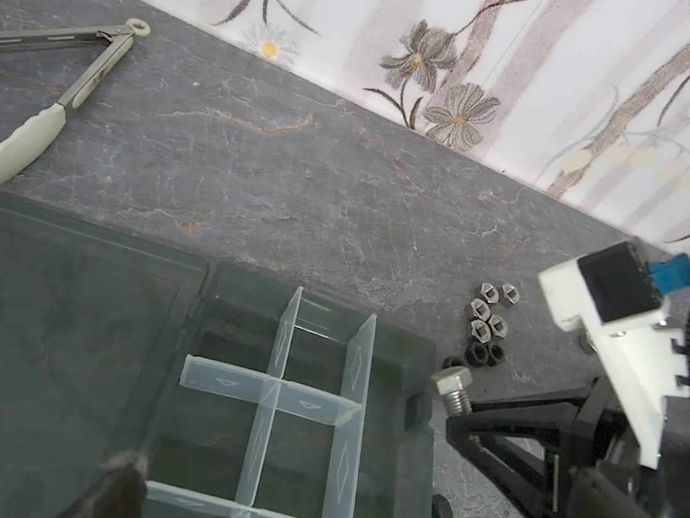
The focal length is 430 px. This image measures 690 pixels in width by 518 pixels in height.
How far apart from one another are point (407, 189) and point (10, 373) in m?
0.42

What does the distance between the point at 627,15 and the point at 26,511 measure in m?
0.72

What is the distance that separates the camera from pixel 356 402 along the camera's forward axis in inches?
12.32

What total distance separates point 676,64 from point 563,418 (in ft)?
1.84

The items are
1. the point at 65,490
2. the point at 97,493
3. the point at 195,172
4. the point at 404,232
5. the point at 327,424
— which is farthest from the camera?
the point at 404,232

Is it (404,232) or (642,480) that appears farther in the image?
(404,232)

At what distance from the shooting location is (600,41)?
1.756ft

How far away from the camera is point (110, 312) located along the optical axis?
33.1cm

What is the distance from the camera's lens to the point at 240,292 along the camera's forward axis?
0.36 metres

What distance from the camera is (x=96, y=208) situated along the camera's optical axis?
14.51 inches

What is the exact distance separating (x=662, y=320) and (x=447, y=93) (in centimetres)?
48.2

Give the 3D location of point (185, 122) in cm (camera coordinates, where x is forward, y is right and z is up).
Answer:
(45.1, -16.6, 13.4)

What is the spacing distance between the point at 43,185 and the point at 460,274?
41.9 centimetres

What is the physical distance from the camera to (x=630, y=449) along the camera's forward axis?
0.19 meters

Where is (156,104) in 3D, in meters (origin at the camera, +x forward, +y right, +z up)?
(0.447, -0.196, 0.150)

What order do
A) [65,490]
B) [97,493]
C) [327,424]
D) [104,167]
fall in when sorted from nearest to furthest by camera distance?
[97,493] → [65,490] → [327,424] → [104,167]

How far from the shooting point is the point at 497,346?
18.04 inches

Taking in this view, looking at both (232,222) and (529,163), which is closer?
(232,222)

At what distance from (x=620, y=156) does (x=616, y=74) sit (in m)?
0.14

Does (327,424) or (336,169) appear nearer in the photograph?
(327,424)

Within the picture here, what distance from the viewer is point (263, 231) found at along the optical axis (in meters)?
0.42

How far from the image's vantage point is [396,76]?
1.943 ft

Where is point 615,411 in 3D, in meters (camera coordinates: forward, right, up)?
(0.216, 0.135, -0.071)
